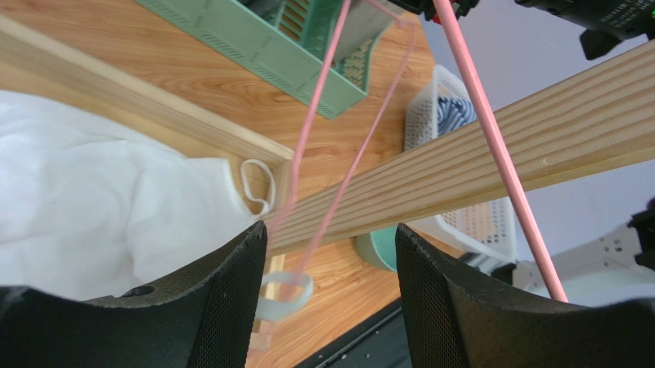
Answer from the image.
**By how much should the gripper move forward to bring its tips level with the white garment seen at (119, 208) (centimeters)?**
10.8cm

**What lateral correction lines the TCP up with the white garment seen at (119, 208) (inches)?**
8.2in to the left

